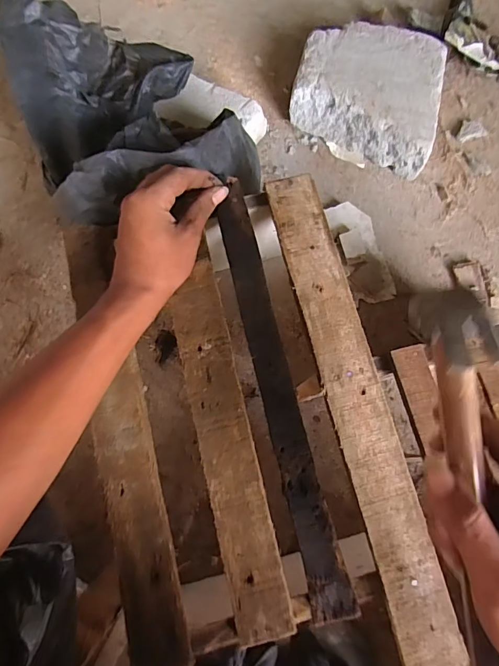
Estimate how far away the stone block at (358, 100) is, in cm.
59.7
